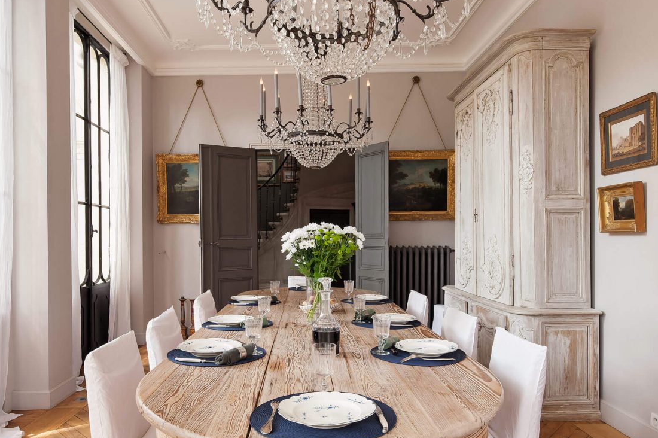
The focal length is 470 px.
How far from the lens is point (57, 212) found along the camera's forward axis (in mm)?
3448

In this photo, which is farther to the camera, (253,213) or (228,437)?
(253,213)

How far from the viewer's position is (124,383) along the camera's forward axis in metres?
1.65

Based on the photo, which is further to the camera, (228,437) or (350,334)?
(350,334)

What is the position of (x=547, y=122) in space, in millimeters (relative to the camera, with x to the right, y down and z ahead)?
(1483, -655, 3327)

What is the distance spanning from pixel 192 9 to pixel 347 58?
2.87m

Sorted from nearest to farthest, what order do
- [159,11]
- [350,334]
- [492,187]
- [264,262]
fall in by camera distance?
1. [350,334]
2. [492,187]
3. [159,11]
4. [264,262]

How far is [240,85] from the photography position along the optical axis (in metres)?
5.78

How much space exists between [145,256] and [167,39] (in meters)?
2.46

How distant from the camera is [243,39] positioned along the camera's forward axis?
5227 mm

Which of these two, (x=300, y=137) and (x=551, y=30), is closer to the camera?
(x=551, y=30)

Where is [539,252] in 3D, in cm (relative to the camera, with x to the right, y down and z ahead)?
(143, 23, 328)

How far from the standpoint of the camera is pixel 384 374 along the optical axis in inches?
65.4

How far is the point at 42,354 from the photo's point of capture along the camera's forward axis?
3.19 m

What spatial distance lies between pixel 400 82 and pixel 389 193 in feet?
4.51

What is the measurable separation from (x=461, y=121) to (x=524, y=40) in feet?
4.04

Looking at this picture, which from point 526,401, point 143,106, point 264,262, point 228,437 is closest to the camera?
point 228,437

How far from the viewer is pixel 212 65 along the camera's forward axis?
18.8 ft

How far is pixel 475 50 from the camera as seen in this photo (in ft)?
18.2

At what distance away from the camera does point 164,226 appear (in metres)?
5.71

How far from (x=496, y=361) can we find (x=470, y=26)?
403 cm

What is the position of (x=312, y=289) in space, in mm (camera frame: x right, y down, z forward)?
(-104, 436, 2835)

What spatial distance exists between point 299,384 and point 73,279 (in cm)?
302
